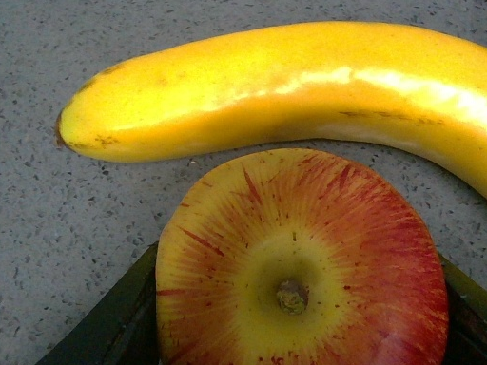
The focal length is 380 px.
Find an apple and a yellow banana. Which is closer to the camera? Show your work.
Apple: at (300, 281), depth ≈ 7.3 cm
Yellow banana: at (424, 92), depth ≈ 11.6 cm
Depths: 7.3 < 11.6
Closer to the camera: apple
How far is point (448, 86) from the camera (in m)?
0.12
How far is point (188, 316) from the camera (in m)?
0.07
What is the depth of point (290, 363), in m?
0.07
